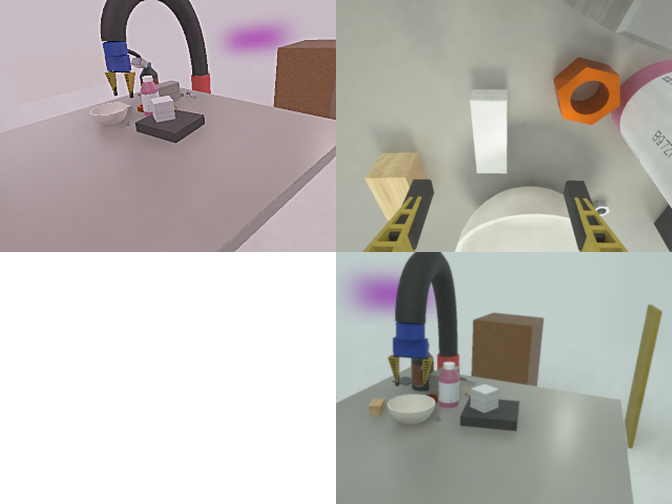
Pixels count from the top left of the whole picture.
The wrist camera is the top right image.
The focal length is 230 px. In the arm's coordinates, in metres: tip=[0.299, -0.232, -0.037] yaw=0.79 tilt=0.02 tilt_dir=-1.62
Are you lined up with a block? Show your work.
Block: pixel (490, 129)
Spot straight below the gripper: (500, 139)
Offset right in the picture ≈ -0.007 m
Offset up in the picture ≈ 0.007 m
Picture right, in the arm's axes = (cos(yaw), sin(yaw)) = (cos(0.79), sin(0.79)) = (0.704, 0.710)
Picture up, in the arm's axes = (-sin(yaw), cos(yaw)) = (-0.710, 0.704)
Move = offset right × picture right + offset up × picture up = -0.007 × (0.704, 0.710) + 0.007 × (-0.710, 0.704) = (-0.010, 0.000) m
Target = tip + move = (0.299, -0.232) + (-0.010, 0.000) = (0.289, -0.232) m
Distance to move = √((-0.010)² + 0.000²) = 0.010 m
Lined up (within 0.02 m)? 0.010 < 0.02, so yes
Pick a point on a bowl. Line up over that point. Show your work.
Bowl: pixel (520, 228)
Spot straight below the gripper: (500, 139)
Offset right in the picture ≈ 0.018 m
Offset up in the picture ≈ -0.115 m
Picture right, in the arm's axes = (cos(yaw), sin(yaw)) = (cos(0.79), sin(0.79)) = (0.704, 0.710)
Picture up, in the arm's axes = (-sin(yaw), cos(yaw)) = (-0.710, 0.704)
Move = offset right × picture right + offset up × picture up = 0.018 × (0.704, 0.710) + (-0.115) × (-0.710, 0.704) = (0.094, -0.068) m
Target = tip + move = (0.299, -0.232) + (0.094, -0.068) = (0.393, -0.300) m
Distance to move = √(0.094² + (-0.068)²) = 0.116 m
Lined up already (within 0.02 m)? 0.116 ≥ 0.02, so no
